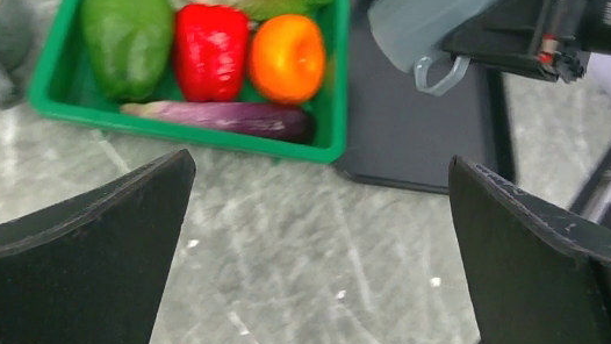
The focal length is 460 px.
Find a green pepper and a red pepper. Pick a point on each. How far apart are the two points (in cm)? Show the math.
Green pepper: pixel (127, 20), depth ≈ 35.8 cm
Red pepper: pixel (213, 34), depth ≈ 38.6 cm
Difference in the image plane ≈ 6.1 cm
Depth difference = 38.6 − 35.8 = 2.8 cm
Distance = √(difference in the image plane² + depth difference²) = √(6.1² + 2.8²) = 6.7 cm
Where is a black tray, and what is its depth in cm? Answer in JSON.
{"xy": [405, 133], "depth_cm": 51.4}
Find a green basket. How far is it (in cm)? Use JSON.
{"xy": [65, 94], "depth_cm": 36.3}
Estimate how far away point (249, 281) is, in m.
0.392
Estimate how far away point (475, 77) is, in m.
0.592
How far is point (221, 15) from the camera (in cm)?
39.2
